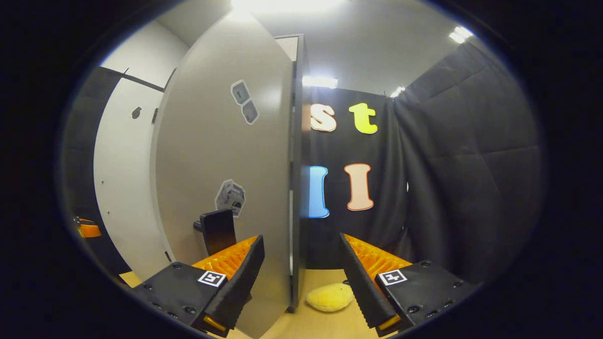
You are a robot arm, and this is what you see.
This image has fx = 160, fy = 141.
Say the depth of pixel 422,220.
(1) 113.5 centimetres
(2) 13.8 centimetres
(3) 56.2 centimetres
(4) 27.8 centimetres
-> 3
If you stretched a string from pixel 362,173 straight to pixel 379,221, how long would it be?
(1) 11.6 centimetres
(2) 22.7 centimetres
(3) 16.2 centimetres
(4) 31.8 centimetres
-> 4
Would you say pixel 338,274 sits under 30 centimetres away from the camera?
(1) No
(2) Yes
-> 1
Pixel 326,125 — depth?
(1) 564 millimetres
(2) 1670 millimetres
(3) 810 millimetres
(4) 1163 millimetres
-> 3
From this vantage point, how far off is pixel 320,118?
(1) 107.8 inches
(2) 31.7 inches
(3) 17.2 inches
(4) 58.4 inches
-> 2
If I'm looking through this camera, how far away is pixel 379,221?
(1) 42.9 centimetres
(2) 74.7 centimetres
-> 2
